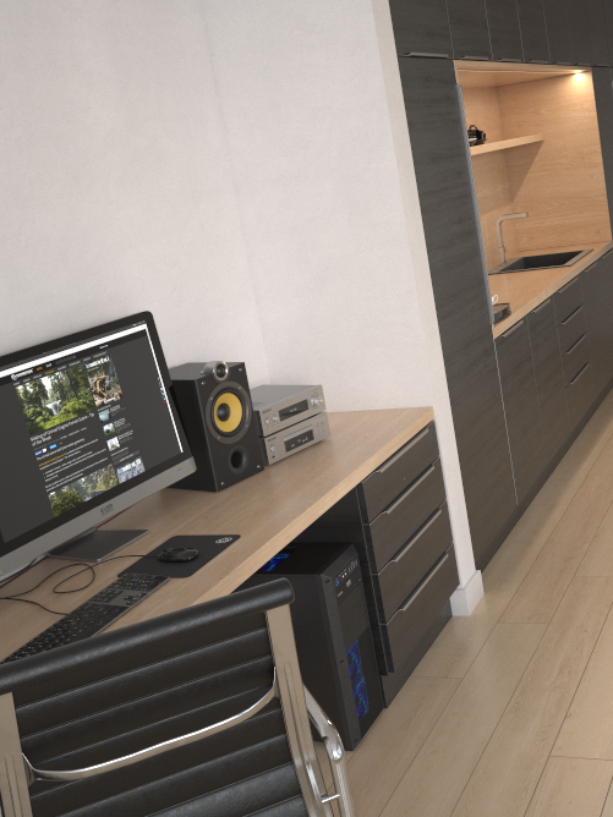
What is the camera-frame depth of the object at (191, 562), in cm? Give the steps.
Opposite edges: (125, 572), (239, 536)
True size parallel to the image plane ≈ 28.3 cm
Apparent size = √((239 - 125)² + (572 - 536)²) = 120 px
Focal length ≈ 1090 px
Distance = focal length × true size / apparent size = 1090 × 28.3 / 120 = 257.1 cm
